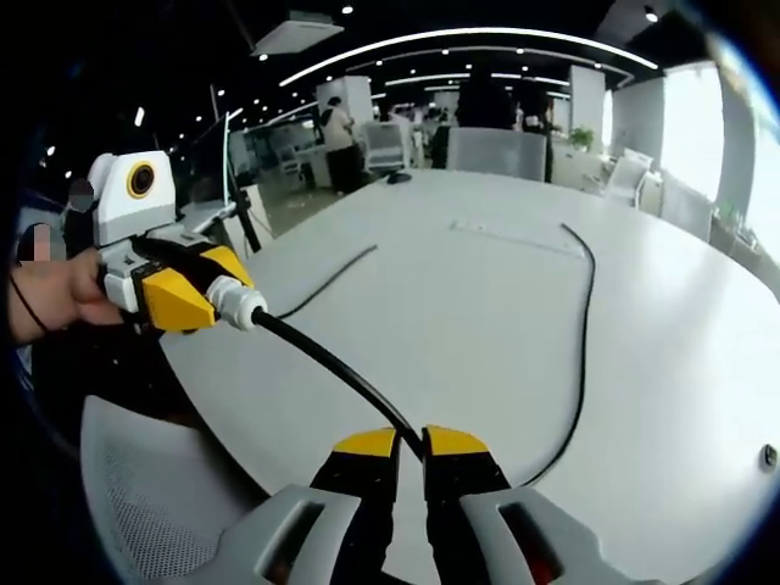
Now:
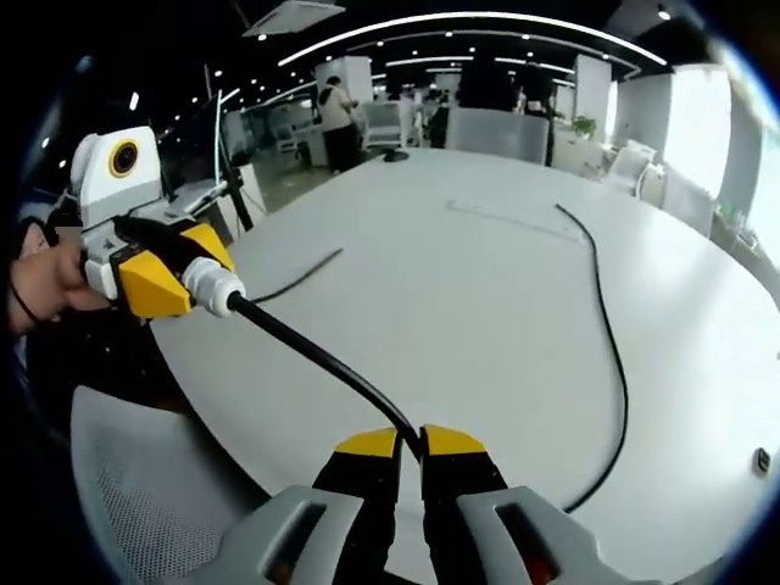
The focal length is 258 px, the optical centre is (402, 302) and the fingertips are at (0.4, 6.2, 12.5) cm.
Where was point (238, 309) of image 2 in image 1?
[260, 323]
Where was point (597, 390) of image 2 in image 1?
[595, 396]
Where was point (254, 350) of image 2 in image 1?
[265, 360]
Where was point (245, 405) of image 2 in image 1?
[257, 414]
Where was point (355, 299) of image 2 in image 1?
[366, 315]
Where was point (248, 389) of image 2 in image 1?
[260, 399]
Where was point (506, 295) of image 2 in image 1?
[510, 312]
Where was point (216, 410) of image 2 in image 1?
[224, 420]
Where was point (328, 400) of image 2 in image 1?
[340, 407]
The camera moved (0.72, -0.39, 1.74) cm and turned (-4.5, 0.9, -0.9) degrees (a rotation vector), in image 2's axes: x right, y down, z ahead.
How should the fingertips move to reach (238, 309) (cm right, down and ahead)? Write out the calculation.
In image 1: (260, 323)
Lens distortion: too large to triangulate
Depth by eye ≈ 8.9 cm
Right of the camera ≈ -6.6 cm
Down from the camera ≈ 0.3 cm
From the fingertips = (right, down, depth) − fingertips = (-6.6, 0.3, 8.9) − (0.4, 6.2, 12.5) = (-7.0, -5.9, -3.6) cm
Between the fingers? no
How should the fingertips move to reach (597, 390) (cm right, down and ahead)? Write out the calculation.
In image 1: (595, 396)
Lens distortion: too large to triangulate
Depth by eye ≈ 21.8 cm
Right of the camera ≈ 22.2 cm
Down from the camera ≈ 9.9 cm
From the fingertips = (right, down, depth) − fingertips = (22.2, 9.9, 21.8) − (0.4, 6.2, 12.5) = (21.8, 3.7, 9.3) cm
Between the fingers? no
